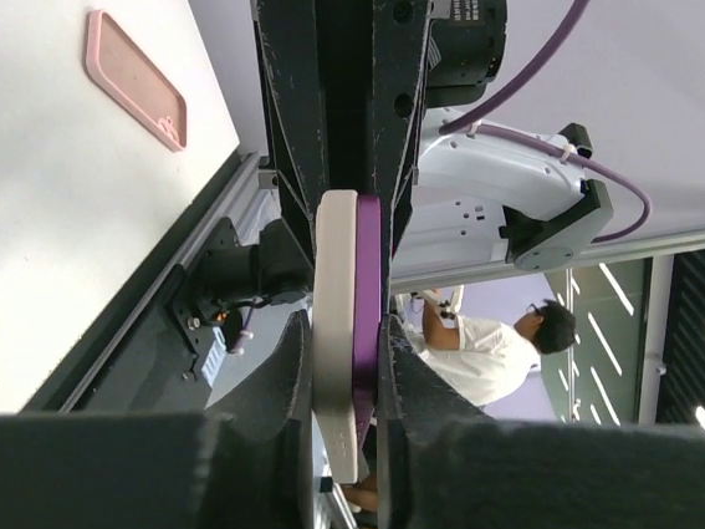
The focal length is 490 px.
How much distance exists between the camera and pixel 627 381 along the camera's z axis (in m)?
4.028

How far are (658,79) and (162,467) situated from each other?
824 millimetres

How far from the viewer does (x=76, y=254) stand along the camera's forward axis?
0.376 meters

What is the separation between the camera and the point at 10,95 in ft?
1.106

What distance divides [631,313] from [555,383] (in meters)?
0.861

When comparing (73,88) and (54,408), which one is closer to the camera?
(54,408)

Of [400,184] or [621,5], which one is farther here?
[621,5]

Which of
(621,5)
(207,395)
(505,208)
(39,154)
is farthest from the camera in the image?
(621,5)

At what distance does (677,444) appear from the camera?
1.27 inches

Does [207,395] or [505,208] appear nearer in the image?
[505,208]

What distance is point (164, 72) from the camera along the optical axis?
54.8cm

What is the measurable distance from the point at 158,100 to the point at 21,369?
322 millimetres

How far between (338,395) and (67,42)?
16.70 inches

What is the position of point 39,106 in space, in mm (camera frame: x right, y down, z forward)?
(-234, -118, 362)

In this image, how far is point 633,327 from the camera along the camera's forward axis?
3911mm

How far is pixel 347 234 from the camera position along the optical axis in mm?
139

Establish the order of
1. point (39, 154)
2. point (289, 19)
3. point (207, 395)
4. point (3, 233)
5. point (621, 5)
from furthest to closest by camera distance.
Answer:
1. point (621, 5)
2. point (207, 395)
3. point (39, 154)
4. point (3, 233)
5. point (289, 19)

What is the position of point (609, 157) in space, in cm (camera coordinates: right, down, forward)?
(39.9, -16.6, 75.1)

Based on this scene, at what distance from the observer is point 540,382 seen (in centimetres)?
364.6

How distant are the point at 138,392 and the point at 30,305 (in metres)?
0.127

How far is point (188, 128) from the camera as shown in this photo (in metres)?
0.585

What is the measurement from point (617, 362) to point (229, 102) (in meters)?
4.163

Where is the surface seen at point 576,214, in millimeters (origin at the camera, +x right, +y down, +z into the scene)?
(190, -42, 411)
